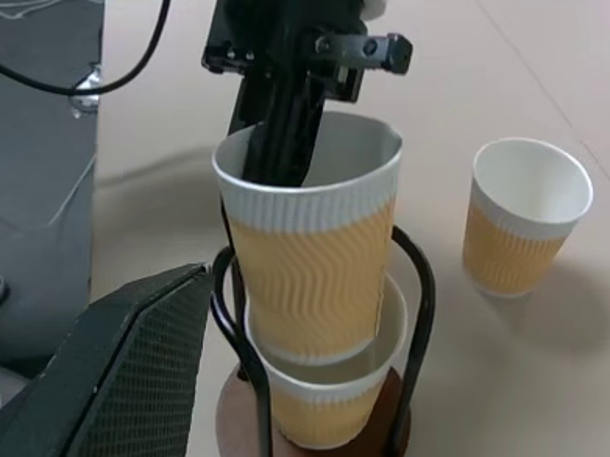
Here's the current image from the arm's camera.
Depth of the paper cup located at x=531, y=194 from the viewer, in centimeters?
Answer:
~40.3 centimeters.
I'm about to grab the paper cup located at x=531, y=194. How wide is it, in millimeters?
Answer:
~64 millimeters.
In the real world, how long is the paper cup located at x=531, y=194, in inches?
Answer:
~3.9 inches.
